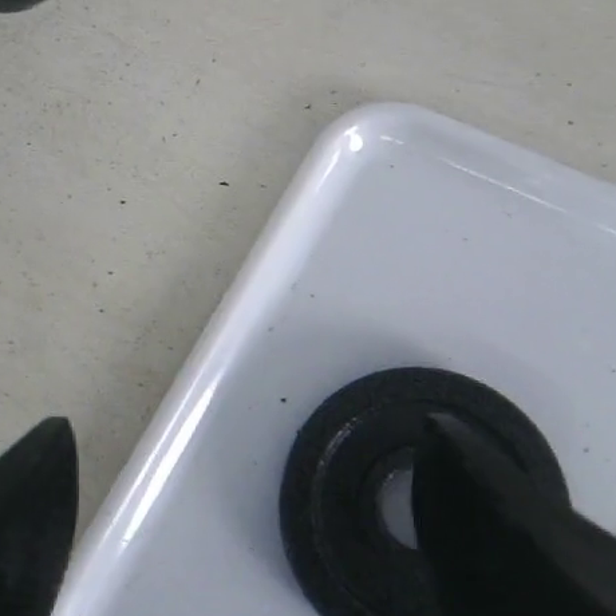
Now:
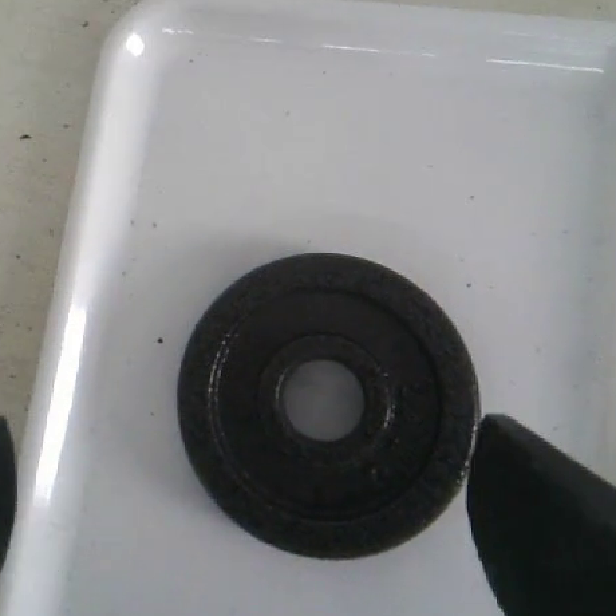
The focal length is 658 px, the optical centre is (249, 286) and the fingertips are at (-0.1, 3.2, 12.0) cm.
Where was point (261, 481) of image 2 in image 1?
[342, 563]
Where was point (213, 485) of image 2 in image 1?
[297, 551]
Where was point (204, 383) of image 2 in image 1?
[318, 455]
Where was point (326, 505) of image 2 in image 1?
[393, 606]
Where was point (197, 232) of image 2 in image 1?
[350, 315]
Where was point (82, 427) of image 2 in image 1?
[190, 454]
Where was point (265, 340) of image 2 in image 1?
[385, 436]
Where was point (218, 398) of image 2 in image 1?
[326, 473]
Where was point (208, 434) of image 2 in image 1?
[307, 503]
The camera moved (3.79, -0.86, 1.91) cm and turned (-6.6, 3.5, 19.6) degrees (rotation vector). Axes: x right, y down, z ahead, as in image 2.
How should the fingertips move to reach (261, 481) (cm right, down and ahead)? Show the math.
Match in image 1: (342, 563)
Lens distortion: small
Without the rotation = (342, 563) rotated by (6.6, -3.5, -19.6) degrees = (370, 439)
Parallax in x = 370 - 261 = 109 px
Pixels from centre = 370 - 249 = 121 px
Depth = (focal length · move right - pixels from centre · move ahead) / parallax = (658 · 3.79 - 121 · 1.91) / 109 = (2493.82 - 231.11) / 109 = 2262.71 / 109 = 20.8 cm
Right of the camera = (x - centre x) · depth / focal length = (261 - 249) · 20.8 / 658 = 0.4 cm
Down from the camera = (y - centre y) · depth / focal length = (481 - 286) · 20.8 / 658 = 6.2 cm
From the fingertips = (right, down, depth) - fingertips = (0.4, 6.2, 20.8) - (-0.1, 3.2, 12.0) = (0.5, 3.0, 8.8) cm
Would the fingertips close on that exact spot? no
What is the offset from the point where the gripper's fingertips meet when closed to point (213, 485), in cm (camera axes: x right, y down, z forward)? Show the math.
Match in image 1: (297, 551)
Lens distortion: small
Without the rotation = (297, 551) rotated by (6.6, -3.5, -19.6) degrees = (326, 443)
Parallax in x = 326 - 213 = 113 px
Pixels from centre = 326 - 249 = 77 px
Depth = (focal length · move right - pixels from centre · move ahead) / parallax = (658 · 3.79 - 77 · 1.91) / 113 = (2493.82 - 147.07) / 113 = 2346.75 / 113 = 20.8 cm
Right of the camera = (x - centre x) · depth / focal length = (213 - 249) · 20.8 / 658 = -1.1 cm
Down from the camera = (y - centre y) · depth / focal length = (485 - 286) · 20.8 / 658 = 6.3 cm
From the fingertips = (right, down, depth) - fingertips = (-1.1, 6.3, 20.8) - (-0.1, 3.2, 12.0) = (-1.0, 3.1, 8.8) cm
Would the fingertips close on that exact spot? no
